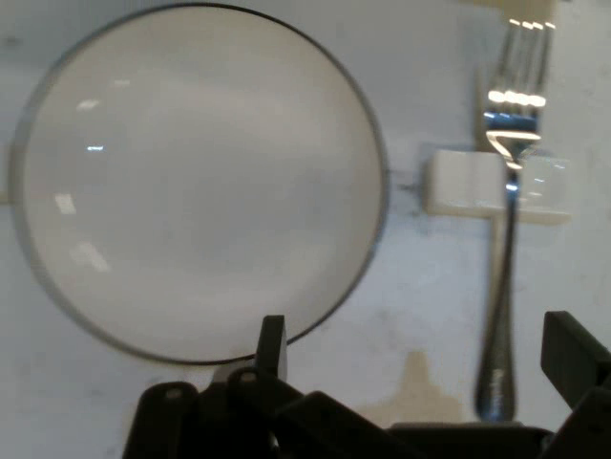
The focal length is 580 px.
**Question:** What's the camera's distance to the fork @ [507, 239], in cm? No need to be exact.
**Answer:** around 31 cm

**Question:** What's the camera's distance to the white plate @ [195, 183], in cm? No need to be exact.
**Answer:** around 31 cm

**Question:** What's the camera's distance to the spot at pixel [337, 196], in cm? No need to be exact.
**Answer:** around 31 cm

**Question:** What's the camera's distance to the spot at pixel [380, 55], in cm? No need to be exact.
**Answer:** around 33 cm

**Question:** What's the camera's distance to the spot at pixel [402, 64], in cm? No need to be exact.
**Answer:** around 33 cm

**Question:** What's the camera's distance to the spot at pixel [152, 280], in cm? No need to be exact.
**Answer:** around 30 cm

